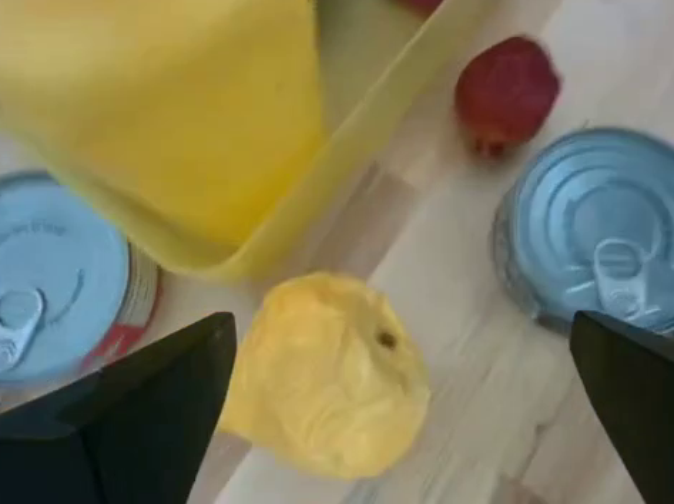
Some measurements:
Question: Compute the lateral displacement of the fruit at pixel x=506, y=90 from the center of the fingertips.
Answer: Right 1.8 inches.

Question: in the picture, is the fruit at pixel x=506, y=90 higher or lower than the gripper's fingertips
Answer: Higher.

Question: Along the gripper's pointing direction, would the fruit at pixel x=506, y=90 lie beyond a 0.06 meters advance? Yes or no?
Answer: Yes.

